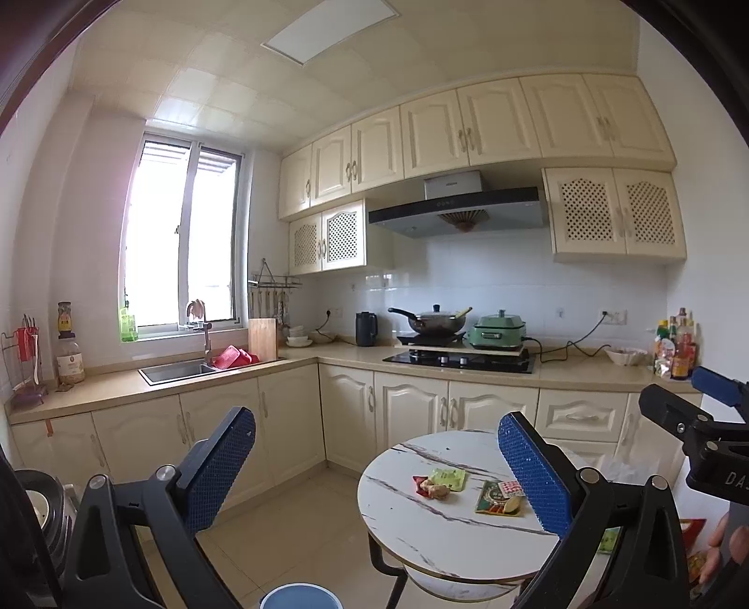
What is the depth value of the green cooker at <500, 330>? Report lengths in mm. Close to 1361 mm.
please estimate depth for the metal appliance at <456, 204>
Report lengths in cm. Its depth is about 136.3 cm.
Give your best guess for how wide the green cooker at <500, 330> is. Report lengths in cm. Looks like 16.5 cm.
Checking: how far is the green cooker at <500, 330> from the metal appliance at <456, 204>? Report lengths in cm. About 67.0 cm apart.
